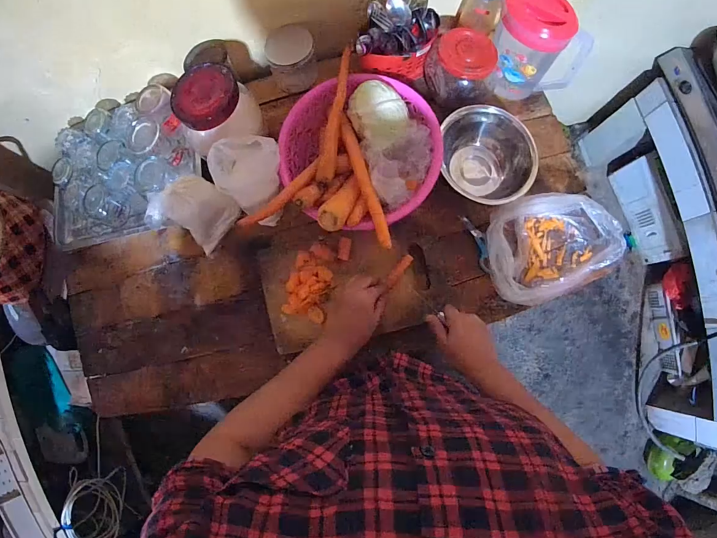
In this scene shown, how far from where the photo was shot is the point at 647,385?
1.36 metres

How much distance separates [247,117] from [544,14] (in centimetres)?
50.9

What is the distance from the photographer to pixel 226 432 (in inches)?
15.00

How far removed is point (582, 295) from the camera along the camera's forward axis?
4.650 ft

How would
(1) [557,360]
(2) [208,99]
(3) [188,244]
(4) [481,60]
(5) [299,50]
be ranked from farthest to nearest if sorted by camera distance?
1. (1) [557,360]
2. (3) [188,244]
3. (5) [299,50]
4. (4) [481,60]
5. (2) [208,99]

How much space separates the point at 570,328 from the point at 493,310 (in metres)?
1.04

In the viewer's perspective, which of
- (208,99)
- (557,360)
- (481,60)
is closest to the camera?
(208,99)

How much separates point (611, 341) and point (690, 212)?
0.71 metres

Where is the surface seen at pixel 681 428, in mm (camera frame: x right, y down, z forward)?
(1421, 806, 1137)

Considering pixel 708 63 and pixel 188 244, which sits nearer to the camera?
pixel 188 244

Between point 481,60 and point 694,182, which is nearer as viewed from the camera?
point 481,60

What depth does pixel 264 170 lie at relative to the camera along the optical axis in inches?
21.26

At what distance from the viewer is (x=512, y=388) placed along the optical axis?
0.48 meters

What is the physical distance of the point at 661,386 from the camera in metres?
1.32

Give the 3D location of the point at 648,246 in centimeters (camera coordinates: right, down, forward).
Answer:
(132.7, -6.2, 137.3)

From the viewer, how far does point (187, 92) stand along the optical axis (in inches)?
18.49

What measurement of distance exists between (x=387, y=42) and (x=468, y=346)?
497mm

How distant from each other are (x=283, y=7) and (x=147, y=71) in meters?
0.31

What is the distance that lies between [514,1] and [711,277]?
116.8cm

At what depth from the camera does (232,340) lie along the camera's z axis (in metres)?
0.60

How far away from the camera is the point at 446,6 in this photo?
1.997 ft

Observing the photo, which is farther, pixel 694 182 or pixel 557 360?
pixel 557 360

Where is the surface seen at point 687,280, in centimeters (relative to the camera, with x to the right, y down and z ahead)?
(135.2, 10.4, 113.1)
